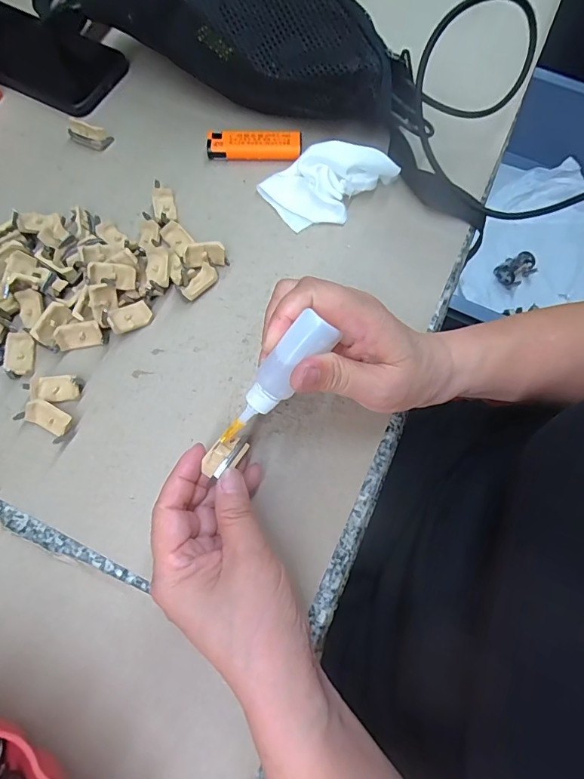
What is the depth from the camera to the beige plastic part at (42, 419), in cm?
29.3
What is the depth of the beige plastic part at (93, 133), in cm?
37.5
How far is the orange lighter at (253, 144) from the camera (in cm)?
37.6
